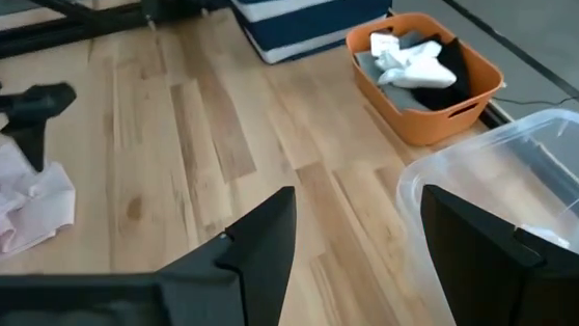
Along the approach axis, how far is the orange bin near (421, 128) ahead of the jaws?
30.2cm

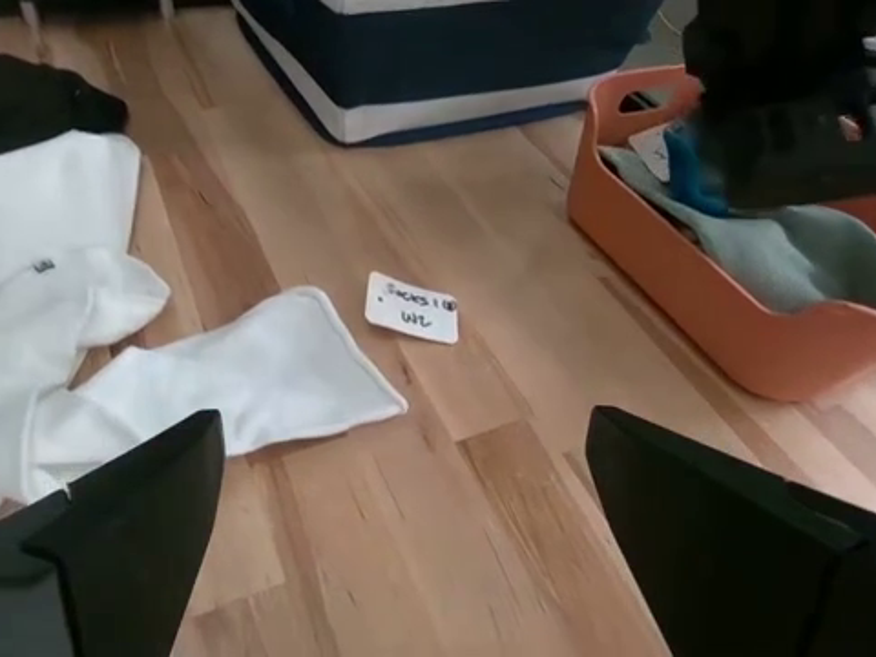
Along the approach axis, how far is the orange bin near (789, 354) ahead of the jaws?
15.0cm

